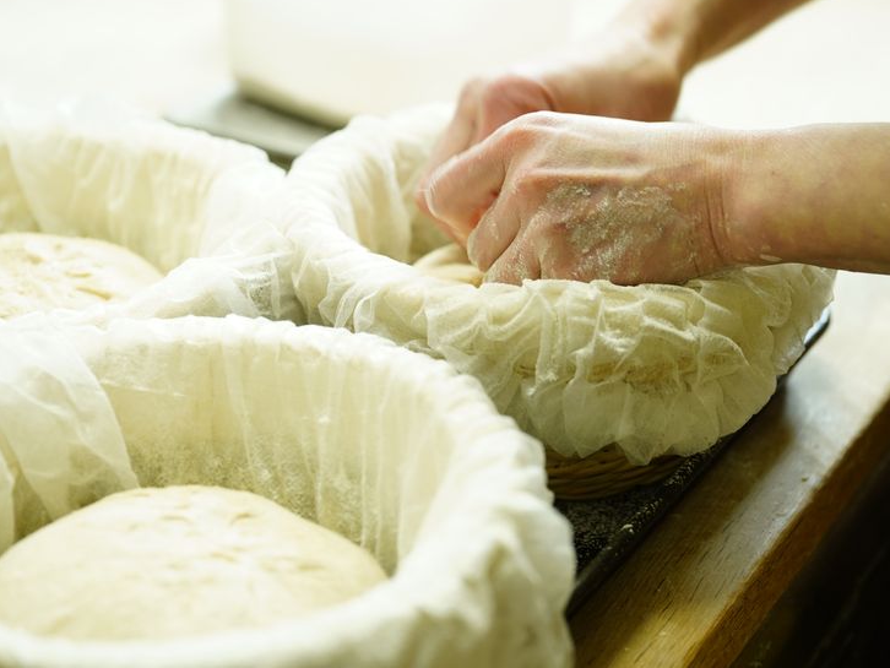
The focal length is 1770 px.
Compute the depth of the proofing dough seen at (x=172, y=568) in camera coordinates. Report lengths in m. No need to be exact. 0.69 m.
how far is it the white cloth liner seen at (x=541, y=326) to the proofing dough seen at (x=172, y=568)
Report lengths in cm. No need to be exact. 19 cm.
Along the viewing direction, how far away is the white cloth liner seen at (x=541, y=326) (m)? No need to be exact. 0.76 m.
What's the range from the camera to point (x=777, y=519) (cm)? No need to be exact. 86 cm.
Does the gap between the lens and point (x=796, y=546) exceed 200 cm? No.
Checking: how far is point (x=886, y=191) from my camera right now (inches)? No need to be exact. 29 in.
